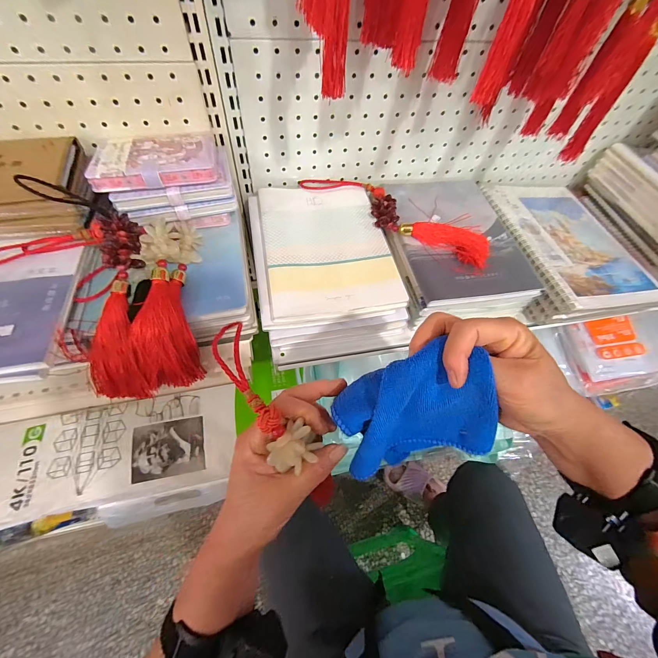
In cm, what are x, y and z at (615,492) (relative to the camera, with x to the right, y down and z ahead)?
(22.0, 12.6, 24.0)

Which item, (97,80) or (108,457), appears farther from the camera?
(108,457)

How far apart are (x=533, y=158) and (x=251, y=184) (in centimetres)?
52.0

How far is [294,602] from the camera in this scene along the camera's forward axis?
0.465 metres

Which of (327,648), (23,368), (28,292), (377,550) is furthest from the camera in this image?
(377,550)

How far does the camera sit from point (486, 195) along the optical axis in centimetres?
55.1

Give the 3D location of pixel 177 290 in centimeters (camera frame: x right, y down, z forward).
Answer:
(-17.6, -4.4, 36.1)

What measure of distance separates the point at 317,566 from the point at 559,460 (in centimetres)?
42.6

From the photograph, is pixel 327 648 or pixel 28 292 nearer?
pixel 28 292

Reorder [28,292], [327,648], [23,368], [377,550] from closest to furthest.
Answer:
[23,368] → [28,292] → [327,648] → [377,550]

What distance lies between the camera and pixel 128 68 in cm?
36.1

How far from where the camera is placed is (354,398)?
0.247m

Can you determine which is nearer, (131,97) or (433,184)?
(131,97)

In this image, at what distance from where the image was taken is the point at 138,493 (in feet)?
1.539

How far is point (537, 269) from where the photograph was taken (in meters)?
0.479

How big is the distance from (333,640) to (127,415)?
452 mm

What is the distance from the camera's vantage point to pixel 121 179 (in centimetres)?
35.9

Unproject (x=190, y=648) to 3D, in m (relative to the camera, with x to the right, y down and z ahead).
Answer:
(-0.106, 0.245, 0.239)

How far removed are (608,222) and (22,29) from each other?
0.891 meters

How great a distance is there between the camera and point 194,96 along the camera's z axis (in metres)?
0.399

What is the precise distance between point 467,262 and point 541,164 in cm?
33.3

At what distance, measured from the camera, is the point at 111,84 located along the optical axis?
1.207 ft

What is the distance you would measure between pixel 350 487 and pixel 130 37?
1102mm
